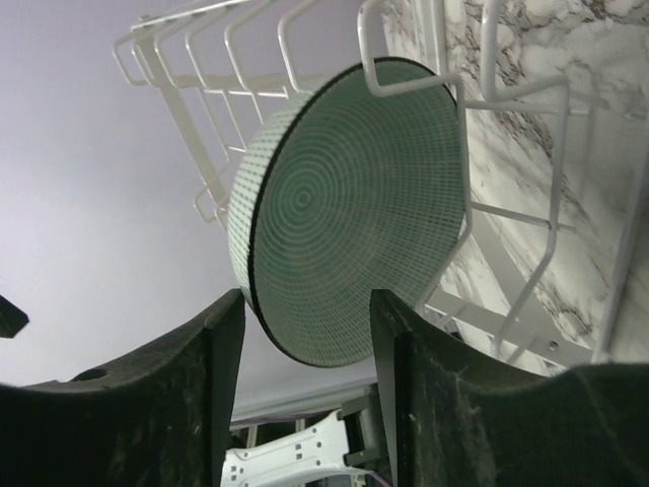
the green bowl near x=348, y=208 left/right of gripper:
Right.
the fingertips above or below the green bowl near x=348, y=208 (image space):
Below.
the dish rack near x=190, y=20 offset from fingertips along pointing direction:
15.0 centimeters.
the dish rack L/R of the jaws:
Left.
